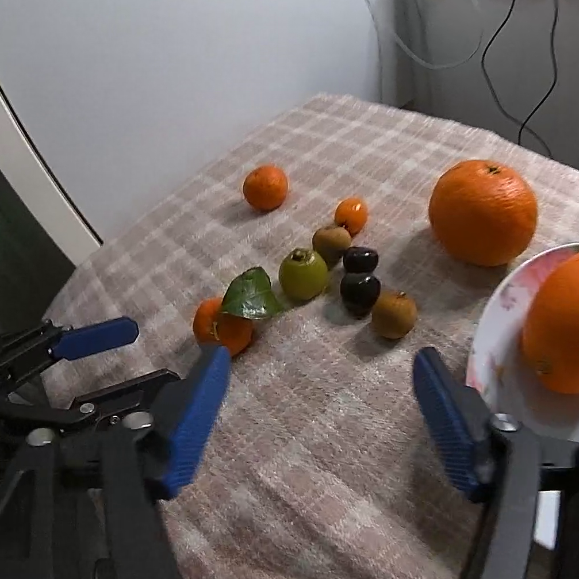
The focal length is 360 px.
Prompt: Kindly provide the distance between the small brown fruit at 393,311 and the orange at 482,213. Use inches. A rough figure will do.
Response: 3 inches

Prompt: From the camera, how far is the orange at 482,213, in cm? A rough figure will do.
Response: 19 centimetres

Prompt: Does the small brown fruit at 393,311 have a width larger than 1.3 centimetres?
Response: yes

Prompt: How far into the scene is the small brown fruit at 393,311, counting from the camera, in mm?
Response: 193 millimetres

